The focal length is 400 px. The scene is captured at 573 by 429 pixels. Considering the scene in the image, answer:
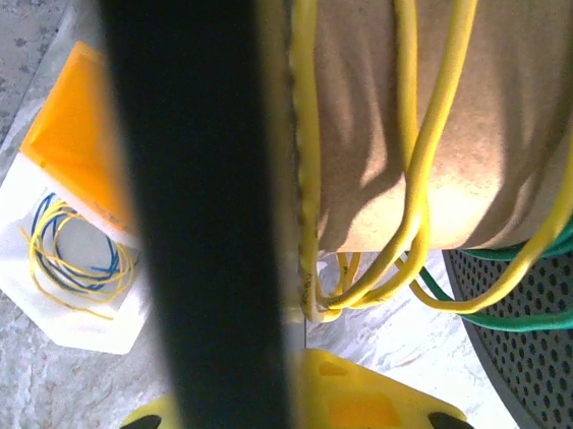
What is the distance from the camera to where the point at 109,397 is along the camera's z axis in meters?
0.43

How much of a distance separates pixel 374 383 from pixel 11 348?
0.54m

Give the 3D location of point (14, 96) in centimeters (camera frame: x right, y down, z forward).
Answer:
(-32.0, -14.0, 46.0)

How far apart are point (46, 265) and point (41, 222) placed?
0.05 m

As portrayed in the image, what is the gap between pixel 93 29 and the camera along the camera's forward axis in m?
0.42

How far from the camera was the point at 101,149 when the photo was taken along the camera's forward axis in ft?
1.35

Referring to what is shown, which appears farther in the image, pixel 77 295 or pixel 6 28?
pixel 6 28

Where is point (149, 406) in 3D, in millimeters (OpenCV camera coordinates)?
(-22, 31, 65)

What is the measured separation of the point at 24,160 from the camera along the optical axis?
1.169ft

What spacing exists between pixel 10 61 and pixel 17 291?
0.927ft

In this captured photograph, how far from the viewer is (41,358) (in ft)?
1.51

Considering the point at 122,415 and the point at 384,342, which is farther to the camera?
the point at 122,415

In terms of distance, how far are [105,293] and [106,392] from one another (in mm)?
120

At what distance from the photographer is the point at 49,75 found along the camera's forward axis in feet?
1.45

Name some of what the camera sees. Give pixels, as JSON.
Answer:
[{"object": "yellow cable", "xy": [411, 112]}]

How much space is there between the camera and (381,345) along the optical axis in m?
0.35

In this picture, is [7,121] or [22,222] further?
[7,121]

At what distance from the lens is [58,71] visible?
0.44 meters
